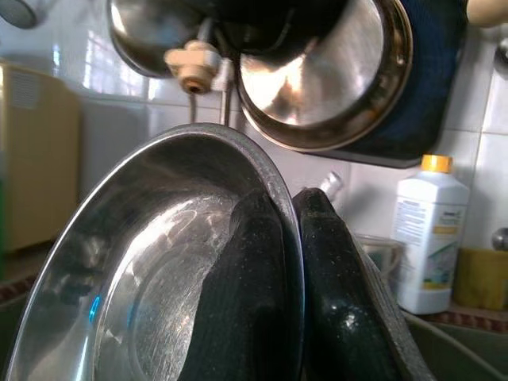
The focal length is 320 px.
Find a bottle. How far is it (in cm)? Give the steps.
Pixel: (432, 198)
Endpoints: (418, 314), (437, 155)
Span in pixels = sqrt((437 - 418)**2 + (314 - 155)**2) = 160 px
Real span ~ 22.6 cm
Depth = focal length * real span / span in pixels = 320 * 22.6 / 160 = 45.2 cm
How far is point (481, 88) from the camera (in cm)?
50.2
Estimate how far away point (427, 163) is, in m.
0.465
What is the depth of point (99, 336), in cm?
17.1
